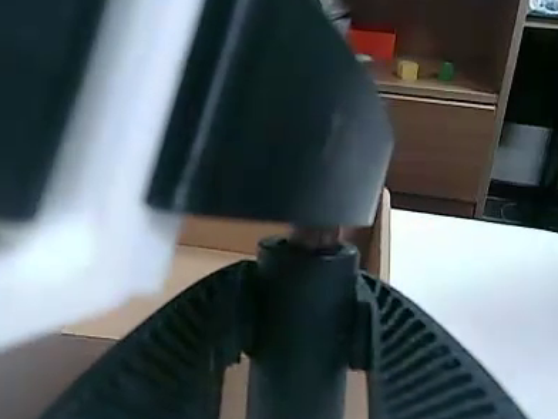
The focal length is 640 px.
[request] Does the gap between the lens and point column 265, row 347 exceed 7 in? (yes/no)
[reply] No.
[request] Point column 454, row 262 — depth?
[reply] 36.5 cm.
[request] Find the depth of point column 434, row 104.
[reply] 100.8 cm.
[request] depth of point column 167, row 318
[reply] 11.4 cm.
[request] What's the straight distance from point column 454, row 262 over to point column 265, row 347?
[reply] 26.1 cm.
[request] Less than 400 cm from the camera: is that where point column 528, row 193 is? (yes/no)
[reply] Yes.
